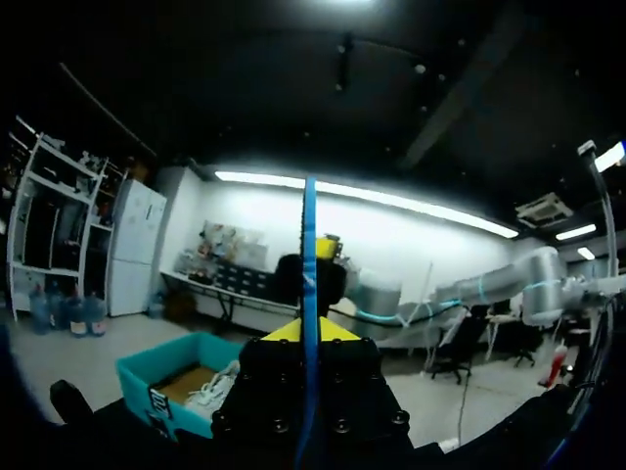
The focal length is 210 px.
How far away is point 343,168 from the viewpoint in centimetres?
314.7

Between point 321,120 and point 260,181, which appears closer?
point 321,120

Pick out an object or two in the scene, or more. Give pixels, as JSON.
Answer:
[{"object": "insole", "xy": [309, 255]}]

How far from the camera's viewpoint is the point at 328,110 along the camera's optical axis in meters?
2.355

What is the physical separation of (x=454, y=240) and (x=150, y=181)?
5676 millimetres

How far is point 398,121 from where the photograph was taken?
226.9 cm

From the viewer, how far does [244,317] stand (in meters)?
3.090

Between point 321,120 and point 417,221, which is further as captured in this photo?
point 417,221

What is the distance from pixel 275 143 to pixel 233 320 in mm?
3069

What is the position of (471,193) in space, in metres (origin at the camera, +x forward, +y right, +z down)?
(3.011, 3.018, -0.892)

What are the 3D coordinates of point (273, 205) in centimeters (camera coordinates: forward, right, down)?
(337.0, -66.4, -58.4)

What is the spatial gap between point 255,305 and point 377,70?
3.586 meters

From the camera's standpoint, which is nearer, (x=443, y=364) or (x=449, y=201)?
(x=443, y=364)

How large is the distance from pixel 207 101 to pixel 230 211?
1.950m

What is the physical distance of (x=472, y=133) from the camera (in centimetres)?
189.4

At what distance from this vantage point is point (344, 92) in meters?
1.986

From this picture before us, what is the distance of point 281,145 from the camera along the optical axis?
10.520ft

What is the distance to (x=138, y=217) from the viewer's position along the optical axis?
212.9 centimetres
